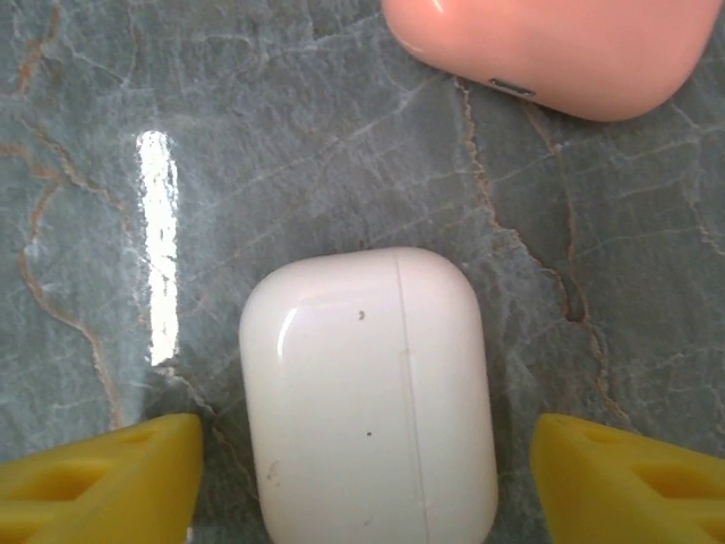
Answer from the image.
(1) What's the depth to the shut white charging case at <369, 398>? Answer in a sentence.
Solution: From the lens, the shut white charging case at <369, 398> is about 7.6 cm away.
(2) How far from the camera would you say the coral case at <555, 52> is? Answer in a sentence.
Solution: As far as I can tell, the coral case at <555, 52> is 7.6 cm from the camera.
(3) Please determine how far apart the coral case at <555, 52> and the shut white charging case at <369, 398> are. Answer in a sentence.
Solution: Taking depth into account, the coral case at <555, 52> and the shut white charging case at <369, 398> are 6.7 cm apart.
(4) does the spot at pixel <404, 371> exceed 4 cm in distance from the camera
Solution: yes
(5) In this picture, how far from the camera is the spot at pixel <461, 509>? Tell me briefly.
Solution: The spot at pixel <461, 509> sits 7.9 cm from the camera.
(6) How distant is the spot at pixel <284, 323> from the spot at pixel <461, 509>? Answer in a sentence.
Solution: The segment joining the spot at pixel <461, 509> and the spot at pixel <284, 323> has a length of 4.6 cm.
